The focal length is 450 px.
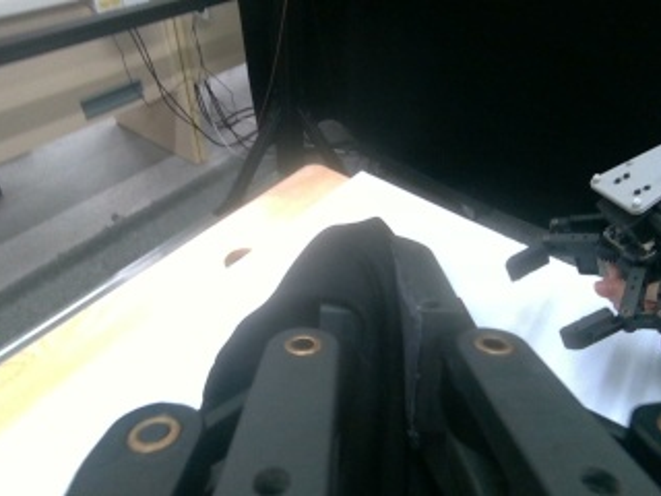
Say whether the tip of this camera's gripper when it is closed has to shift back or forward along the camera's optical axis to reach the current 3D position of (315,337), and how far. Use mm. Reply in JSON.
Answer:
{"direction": "back", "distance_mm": 41}

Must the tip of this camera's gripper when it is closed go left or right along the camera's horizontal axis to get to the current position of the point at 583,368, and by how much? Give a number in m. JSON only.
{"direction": "right", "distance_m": 0.259}

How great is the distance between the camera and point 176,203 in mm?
1649

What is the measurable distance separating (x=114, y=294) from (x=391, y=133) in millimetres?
1186

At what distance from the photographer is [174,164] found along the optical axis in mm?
1836

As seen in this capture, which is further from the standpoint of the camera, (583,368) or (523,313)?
(523,313)

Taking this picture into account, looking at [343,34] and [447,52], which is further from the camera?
[343,34]

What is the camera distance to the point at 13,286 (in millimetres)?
1337

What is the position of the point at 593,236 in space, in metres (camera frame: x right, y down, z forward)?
(0.234, -0.010, 0.398)

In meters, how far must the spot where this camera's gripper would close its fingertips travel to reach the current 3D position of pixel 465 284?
0.475

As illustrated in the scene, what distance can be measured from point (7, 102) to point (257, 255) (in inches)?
42.65

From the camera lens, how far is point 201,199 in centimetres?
167.5

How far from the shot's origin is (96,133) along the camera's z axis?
78.84 inches

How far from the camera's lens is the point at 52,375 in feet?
1.546

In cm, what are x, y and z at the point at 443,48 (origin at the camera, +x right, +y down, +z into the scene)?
(31.2, -55.2, 124.0)

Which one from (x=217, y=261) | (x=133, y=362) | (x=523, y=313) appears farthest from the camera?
(x=217, y=261)

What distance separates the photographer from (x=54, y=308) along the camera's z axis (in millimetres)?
1282

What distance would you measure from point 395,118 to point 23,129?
1.126m

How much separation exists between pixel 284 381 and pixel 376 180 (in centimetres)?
67.0

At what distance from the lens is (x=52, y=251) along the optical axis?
145.3 cm

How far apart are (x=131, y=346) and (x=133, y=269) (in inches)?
39.12

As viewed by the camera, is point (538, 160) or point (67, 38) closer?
point (67, 38)

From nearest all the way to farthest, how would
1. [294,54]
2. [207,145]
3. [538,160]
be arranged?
[538,160], [294,54], [207,145]

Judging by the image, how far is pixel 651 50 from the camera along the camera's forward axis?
89.3cm

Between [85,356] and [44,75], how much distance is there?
1105 millimetres

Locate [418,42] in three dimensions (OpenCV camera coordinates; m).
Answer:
(0.252, -0.591, 1.286)

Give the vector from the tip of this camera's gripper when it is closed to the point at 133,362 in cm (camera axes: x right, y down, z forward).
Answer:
(-21.5, 11.3, 35.3)
